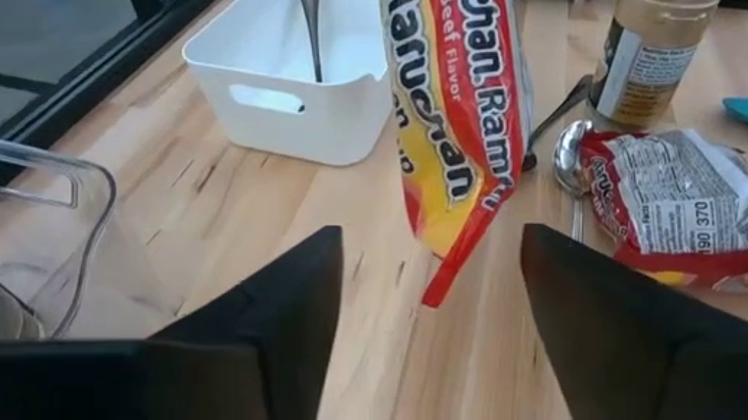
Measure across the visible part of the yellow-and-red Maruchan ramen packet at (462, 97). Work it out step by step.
Actual size ~ 4.2 cm
Edge pixels: (394, 106), (529, 89)
Size in pixels = sqrt((529 - 394)**2 + (106 - 89)**2) = 136 px
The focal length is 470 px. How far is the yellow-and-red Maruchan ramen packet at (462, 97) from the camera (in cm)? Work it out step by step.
Distance from the camera = focal length * actual size / size in pixels = 470 * 4.2 / 136 = 14.5 cm
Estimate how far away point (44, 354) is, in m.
0.035
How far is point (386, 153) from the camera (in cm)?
36.5
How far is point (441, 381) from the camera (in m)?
0.244
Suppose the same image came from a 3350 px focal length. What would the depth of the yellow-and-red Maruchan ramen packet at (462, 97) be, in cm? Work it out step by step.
Distance from the camera = focal length * actual size / size in pixels = 3350 * 4.2 / 136 = 103.5 cm
